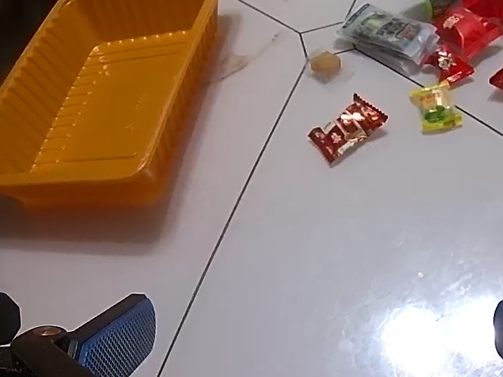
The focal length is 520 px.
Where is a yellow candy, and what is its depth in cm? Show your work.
Position in the image: (435, 107)
Edges: (428, 86), (445, 132)
Size in pixels = √((445 - 428)² + (132 - 86)²) = 49 px
Physical size ≈ 3.9 cm
Distance from the camera = focal length × physical size / size in pixels = 520 × 3.9 / 49 = 41.4 cm
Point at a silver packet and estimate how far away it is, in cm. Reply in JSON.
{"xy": [387, 35], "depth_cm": 43.5}
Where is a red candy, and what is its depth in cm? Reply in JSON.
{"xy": [347, 128], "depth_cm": 39.1}
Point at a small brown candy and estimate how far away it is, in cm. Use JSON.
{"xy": [326, 62], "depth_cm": 44.3}
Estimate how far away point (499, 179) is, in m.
0.357
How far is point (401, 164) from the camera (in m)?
0.381
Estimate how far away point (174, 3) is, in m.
0.514
